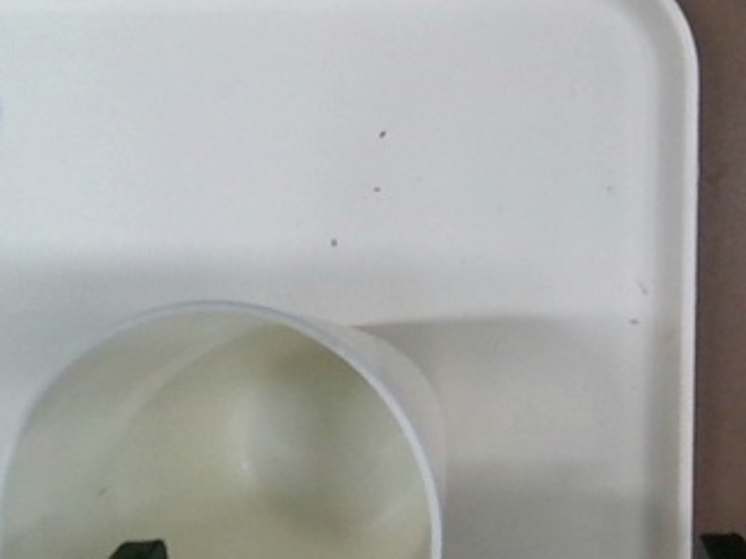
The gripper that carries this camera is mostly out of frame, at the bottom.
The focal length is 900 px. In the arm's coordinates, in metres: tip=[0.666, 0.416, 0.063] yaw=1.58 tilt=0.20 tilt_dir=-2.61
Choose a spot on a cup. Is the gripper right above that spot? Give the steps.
Cup: at (252, 437)
Going straight down, the gripper lands at: (434, 553)
Offset right in the image ≈ -0.057 m
Offset up in the image ≈ 0.011 m
Image right, in the arm's axes = (cos(yaw), sin(yaw)) = (cos(1.58), sin(1.58)) = (-0.009, 1.000)
Image up, in the arm's axes = (-sin(yaw), cos(yaw)) = (-1.000, -0.009)
Move = offset right × image right + offset up × image up = -0.057 × (-0.009, 1.000) + 0.011 × (-1.000, -0.009) = (-0.010, -0.057) m
Target = tip + move = (0.666, 0.416) + (-0.010, -0.057) = (0.656, 0.359) m
Length of the move = √((-0.010)² + (-0.057)²) = 0.058 m
Lined up (within 0.02 m)? 0.058 ≥ 0.02, so no
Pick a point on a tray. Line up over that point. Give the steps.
Tray: at (428, 148)
Going straight down, the gripper lands at: (434, 553)
Offset right in the image ≈ -0.010 m
Offset up in the image ≈ 0.084 m
Image right, in the arm's axes = (cos(yaw), sin(yaw)) = (cos(1.58), sin(1.58)) = (-0.009, 1.000)
Image up, in the arm's axes = (-sin(yaw), cos(yaw)) = (-1.000, -0.009)
Move = offset right × image right + offset up × image up = -0.010 × (-0.009, 1.000) + 0.084 × (-1.000, -0.009) = (-0.084, -0.011) m
Target = tip + move = (0.666, 0.416) + (-0.084, -0.011) = (0.582, 0.405) m
Length of the move = √((-0.084)² + (-0.011)²) = 0.085 m
Lined up to begin with (within 0.02 m)? 0.085 ≥ 0.02, so no
